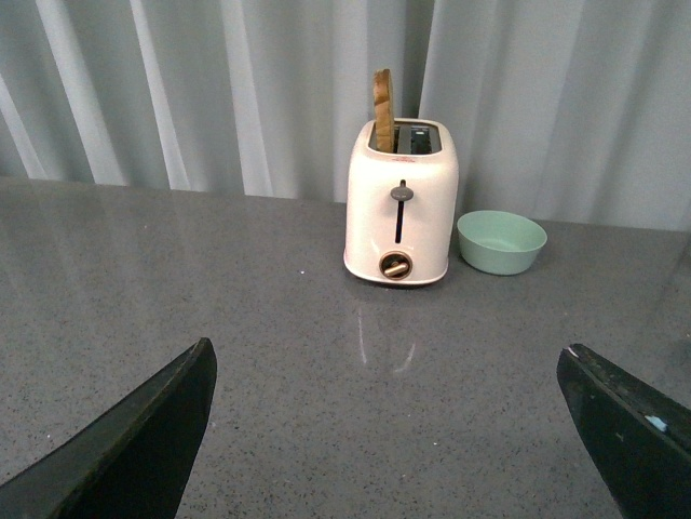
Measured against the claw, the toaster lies right.
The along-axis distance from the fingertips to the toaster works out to 353 mm.
